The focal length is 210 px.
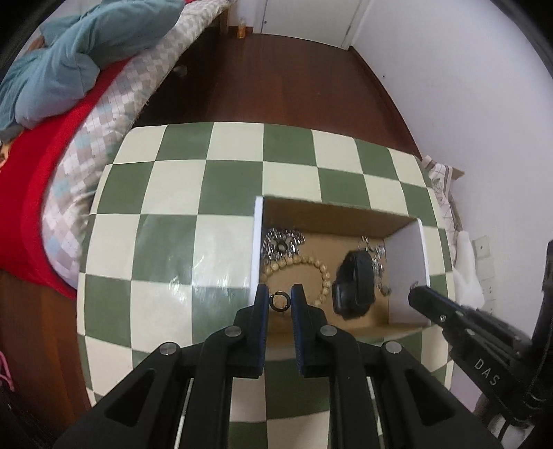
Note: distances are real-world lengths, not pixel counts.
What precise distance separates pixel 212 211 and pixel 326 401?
10.45 inches

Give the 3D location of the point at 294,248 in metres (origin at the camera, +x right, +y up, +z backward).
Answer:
(0.018, -0.015, -0.236)

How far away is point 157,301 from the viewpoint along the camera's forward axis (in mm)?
194

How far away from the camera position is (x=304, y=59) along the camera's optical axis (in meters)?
1.193

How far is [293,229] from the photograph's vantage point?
0.781ft

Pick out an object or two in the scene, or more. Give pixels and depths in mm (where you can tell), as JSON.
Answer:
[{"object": "wooden bead bracelet", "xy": [312, 261]}, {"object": "green-and-cream checkered table", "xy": [172, 193], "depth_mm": 235}, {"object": "bed", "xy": [69, 103]}, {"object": "black watch", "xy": [356, 283], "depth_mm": 191}, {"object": "open cardboard box", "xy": [331, 215], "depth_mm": 204}, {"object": "small dark ring", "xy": [280, 301]}]

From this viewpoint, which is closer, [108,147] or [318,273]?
[318,273]

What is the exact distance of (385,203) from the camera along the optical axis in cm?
28.8

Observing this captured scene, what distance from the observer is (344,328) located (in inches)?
8.64

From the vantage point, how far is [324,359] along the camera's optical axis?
64 millimetres

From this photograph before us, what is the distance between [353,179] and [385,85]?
1.453 m

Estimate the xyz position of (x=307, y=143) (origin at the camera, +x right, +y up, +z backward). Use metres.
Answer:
(0.042, 0.136, -0.294)

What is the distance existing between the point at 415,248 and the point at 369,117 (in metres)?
1.210

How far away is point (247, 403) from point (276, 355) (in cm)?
6.9

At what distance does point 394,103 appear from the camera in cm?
105.8

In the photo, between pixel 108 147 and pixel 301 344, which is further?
pixel 108 147

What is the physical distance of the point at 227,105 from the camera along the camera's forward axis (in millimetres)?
889

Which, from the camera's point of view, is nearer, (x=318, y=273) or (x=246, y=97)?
(x=318, y=273)
